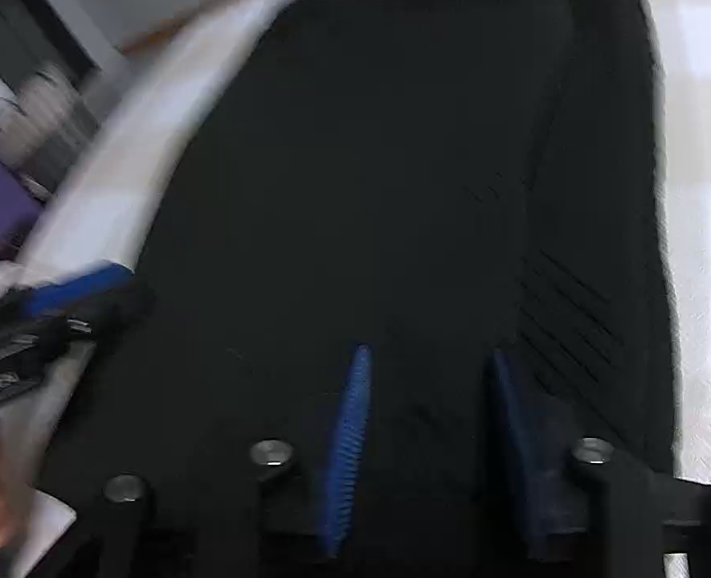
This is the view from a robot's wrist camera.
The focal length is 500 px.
In camera coordinates, the surface at (603, 488) has a depth of 6.6cm.
The surface at (682, 189) lies at a distance from the surface at (648, 483) of about 15.5cm.
Relative to the camera, the surface at (682, 189) sits at a depth of 16.9cm.
In camera coordinates, the surface at (676, 190) has a depth of 17.0cm.
Relative to the camera, the surface at (648, 483) sits at a depth of 6.4cm.
In camera coordinates, the surface at (704, 318) has a depth of 14.1cm.
In the comparison between the surface at (601, 506) and the surface at (157, 156), the closer to the camera is the surface at (601, 506).
